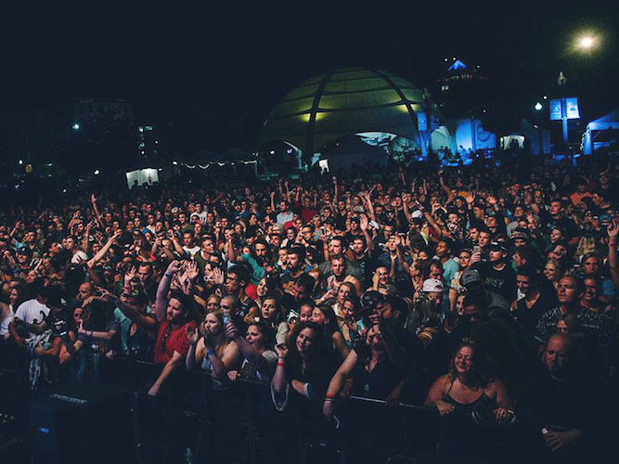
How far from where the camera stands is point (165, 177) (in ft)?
119

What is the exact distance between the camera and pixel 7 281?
31.3 ft

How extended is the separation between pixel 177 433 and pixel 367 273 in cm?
391

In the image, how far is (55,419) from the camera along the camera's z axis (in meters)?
3.94

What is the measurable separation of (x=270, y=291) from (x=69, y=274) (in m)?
3.62

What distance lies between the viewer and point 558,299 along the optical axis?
5876mm

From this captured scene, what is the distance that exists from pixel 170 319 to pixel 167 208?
11779 mm

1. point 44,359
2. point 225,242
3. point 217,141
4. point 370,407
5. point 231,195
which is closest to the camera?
point 370,407

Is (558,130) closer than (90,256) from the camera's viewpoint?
No

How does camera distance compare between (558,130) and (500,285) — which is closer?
(500,285)

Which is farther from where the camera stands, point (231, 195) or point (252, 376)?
point (231, 195)

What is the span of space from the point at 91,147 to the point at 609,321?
1931 inches

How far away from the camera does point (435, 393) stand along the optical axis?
4.43 metres

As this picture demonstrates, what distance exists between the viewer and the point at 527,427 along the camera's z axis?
3962mm

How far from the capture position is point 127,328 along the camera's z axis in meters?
6.66

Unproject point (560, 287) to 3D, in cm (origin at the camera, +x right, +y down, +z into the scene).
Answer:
(231, 51, 564)

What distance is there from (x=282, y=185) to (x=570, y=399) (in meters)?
18.7

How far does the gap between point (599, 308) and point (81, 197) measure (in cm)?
1986

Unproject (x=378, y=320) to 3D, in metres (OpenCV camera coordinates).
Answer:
(0.60, 0.78, 5.33)

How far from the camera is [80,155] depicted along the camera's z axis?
50.4m

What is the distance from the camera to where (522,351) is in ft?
15.7

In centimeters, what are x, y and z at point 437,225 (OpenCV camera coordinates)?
(222, -12, 1057)

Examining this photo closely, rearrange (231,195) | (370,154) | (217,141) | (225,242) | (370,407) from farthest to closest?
1. (217,141)
2. (370,154)
3. (231,195)
4. (225,242)
5. (370,407)
